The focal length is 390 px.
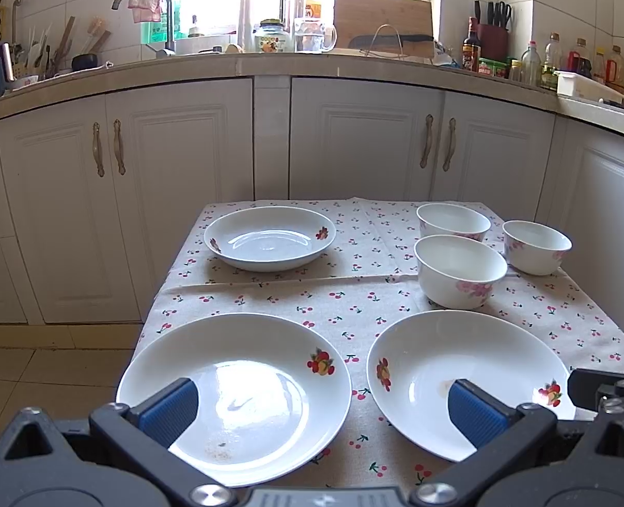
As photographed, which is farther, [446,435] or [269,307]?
[269,307]

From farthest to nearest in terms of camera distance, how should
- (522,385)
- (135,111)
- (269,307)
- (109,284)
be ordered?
1. (109,284)
2. (135,111)
3. (269,307)
4. (522,385)

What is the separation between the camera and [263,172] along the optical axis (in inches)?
36.82

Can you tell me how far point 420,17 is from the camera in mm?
1158

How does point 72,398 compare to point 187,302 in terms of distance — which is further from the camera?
point 72,398

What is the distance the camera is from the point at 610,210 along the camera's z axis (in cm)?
74.1

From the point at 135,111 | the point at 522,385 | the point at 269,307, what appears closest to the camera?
the point at 522,385

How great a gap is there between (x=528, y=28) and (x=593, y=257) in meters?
0.829

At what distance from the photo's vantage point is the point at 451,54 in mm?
1229

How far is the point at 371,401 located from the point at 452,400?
0.596 ft

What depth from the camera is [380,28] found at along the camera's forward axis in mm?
1143

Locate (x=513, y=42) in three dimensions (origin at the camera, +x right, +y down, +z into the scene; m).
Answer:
(0.729, -0.806, 1.131)

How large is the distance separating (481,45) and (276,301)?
50.72 inches

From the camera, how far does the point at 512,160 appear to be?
96.9 cm

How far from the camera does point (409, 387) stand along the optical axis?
11.85 inches

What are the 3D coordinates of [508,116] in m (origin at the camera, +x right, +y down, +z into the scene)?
(0.527, -0.387, 0.908)

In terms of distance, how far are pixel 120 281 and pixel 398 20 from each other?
4.066 ft

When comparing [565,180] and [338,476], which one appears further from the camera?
[565,180]

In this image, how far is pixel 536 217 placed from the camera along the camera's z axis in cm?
105.2

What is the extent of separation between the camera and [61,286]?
1002 mm

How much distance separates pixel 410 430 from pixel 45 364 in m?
1.259

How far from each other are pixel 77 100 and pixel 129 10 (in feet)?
1.925

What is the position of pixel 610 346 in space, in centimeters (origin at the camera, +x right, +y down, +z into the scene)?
(34.8, 9.9, 33.9)
